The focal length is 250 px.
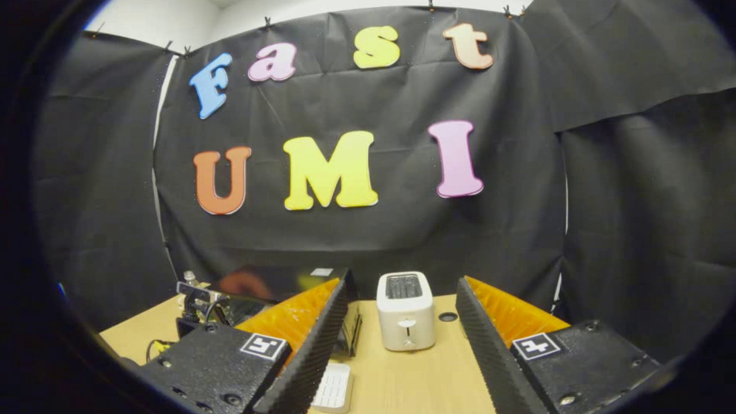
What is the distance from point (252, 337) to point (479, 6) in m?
1.477

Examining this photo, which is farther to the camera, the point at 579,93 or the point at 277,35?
the point at 277,35

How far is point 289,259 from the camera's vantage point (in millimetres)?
915

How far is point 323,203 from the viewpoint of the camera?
896 millimetres

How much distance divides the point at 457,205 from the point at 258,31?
1313 millimetres

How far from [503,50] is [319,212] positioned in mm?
1067

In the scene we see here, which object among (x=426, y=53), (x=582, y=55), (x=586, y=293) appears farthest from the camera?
(x=426, y=53)

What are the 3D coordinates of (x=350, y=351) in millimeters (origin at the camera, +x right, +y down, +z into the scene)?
(-50, 380, 483)

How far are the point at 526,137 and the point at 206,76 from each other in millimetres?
1488

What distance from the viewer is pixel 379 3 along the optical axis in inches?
32.19

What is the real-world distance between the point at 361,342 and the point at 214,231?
2.625 ft

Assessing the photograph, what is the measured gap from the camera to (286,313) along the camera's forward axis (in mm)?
108

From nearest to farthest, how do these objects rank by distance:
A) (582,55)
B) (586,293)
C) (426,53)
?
(582,55) → (586,293) → (426,53)

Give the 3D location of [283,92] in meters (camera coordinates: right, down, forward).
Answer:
(-0.364, -0.522, 0.882)

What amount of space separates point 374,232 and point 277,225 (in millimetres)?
370

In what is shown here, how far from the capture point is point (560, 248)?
0.773 m

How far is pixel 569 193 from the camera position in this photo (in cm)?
71.6

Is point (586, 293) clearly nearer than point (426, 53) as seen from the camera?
Yes

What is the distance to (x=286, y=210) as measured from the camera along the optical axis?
0.907 meters

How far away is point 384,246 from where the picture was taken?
2.884 feet

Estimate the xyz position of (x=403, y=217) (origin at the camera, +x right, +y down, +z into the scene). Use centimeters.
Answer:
(12.4, 4.2, 86.5)

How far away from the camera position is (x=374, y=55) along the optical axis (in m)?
0.834

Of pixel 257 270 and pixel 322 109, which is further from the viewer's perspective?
pixel 322 109
